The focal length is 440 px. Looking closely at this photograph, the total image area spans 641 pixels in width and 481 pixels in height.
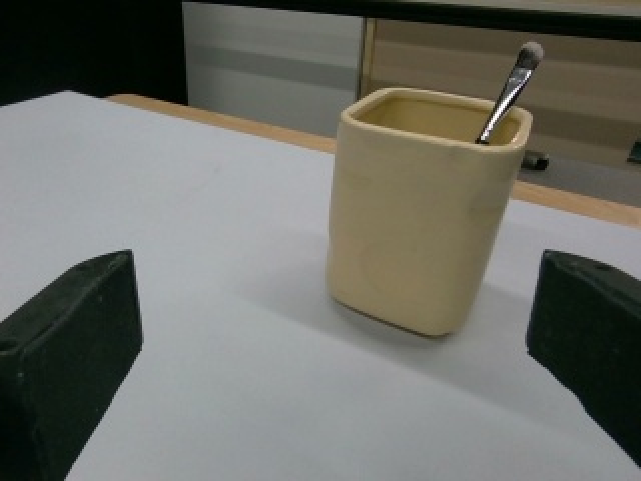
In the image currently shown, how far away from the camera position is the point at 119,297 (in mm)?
79

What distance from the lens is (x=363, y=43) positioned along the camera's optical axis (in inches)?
55.66

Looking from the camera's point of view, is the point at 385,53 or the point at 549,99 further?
the point at 385,53

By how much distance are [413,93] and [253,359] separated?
0.170 meters

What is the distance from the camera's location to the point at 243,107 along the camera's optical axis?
175.4cm

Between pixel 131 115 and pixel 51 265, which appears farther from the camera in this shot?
pixel 131 115

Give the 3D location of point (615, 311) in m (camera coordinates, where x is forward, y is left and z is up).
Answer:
(0.067, -0.044, -0.011)

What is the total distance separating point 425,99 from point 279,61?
4.832 ft

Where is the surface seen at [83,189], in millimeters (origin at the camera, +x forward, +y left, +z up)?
(360, 203, 44)

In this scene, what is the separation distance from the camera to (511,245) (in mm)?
323

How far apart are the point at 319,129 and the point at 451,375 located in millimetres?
1496

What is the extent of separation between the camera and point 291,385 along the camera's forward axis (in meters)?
0.204

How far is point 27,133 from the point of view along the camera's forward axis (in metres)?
0.464

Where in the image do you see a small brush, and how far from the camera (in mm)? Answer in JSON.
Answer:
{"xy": [509, 93], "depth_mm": 226}

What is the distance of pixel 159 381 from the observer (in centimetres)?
20.0

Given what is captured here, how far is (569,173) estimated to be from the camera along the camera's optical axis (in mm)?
2036

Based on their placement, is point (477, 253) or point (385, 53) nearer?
point (477, 253)

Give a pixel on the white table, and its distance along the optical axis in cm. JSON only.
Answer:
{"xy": [73, 201], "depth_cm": 34.1}

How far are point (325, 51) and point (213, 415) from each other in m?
1.488
